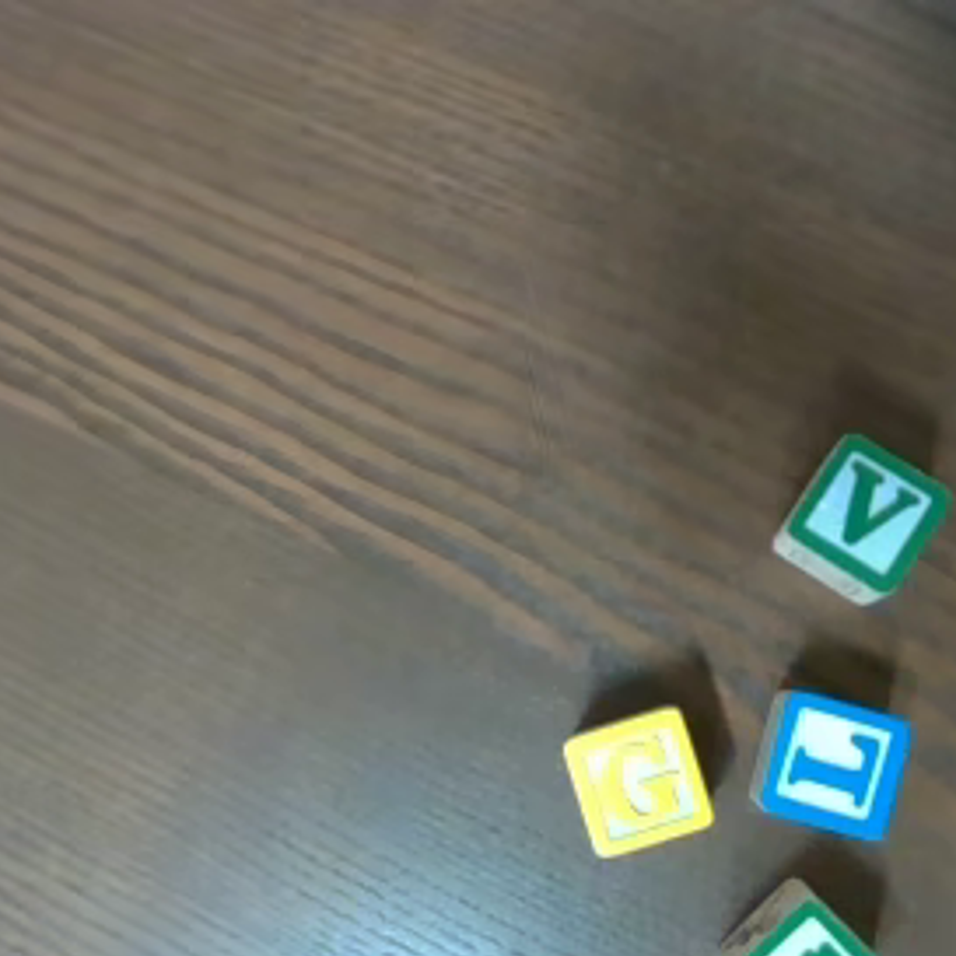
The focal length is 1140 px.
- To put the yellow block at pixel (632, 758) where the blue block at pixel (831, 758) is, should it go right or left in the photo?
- right
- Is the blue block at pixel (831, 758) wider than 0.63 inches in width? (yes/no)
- yes
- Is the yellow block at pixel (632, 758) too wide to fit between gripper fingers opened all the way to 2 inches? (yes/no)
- no
